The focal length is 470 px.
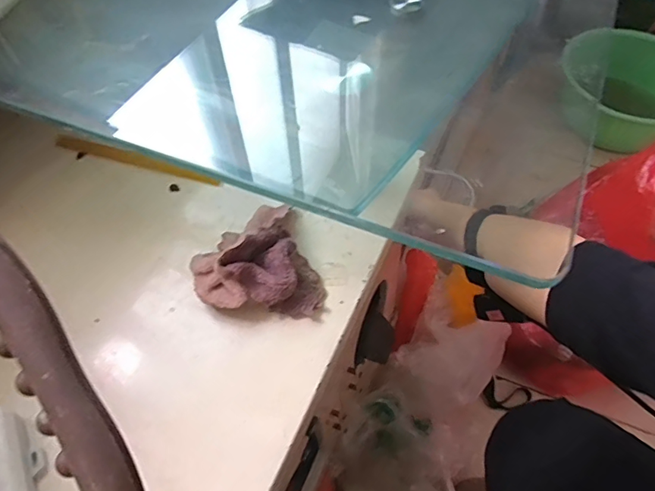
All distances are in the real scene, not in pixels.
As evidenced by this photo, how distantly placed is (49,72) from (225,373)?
271mm

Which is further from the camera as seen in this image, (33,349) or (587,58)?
(587,58)

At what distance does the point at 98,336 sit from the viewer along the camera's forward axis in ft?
1.292

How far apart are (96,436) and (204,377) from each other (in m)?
0.178

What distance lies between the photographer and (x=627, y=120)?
99.4cm

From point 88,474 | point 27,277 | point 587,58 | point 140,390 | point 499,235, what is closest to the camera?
point 88,474

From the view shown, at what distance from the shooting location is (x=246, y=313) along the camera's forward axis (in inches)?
15.61

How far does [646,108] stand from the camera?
1.169m

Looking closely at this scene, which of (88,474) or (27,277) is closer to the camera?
(88,474)

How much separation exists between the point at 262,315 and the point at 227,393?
6.7 cm

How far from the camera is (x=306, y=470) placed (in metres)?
0.623

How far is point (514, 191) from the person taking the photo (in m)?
1.186

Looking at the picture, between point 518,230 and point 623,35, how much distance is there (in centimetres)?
101.5

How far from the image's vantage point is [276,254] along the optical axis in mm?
390

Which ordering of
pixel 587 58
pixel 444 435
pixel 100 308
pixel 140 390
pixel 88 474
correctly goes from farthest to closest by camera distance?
pixel 587 58 → pixel 444 435 → pixel 100 308 → pixel 140 390 → pixel 88 474

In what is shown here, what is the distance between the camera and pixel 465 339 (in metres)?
0.662

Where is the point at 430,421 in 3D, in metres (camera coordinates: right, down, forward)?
(0.161, 0.275, 0.719)

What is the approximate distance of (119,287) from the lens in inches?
17.10

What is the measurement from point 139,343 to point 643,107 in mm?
1328

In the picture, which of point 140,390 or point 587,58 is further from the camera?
point 587,58

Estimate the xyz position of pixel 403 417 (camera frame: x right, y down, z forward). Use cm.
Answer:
(10.9, 24.7, 66.5)

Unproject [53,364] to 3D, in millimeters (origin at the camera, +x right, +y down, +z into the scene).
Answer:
(-113, 49, 202)

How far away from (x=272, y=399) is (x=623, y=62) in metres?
1.253
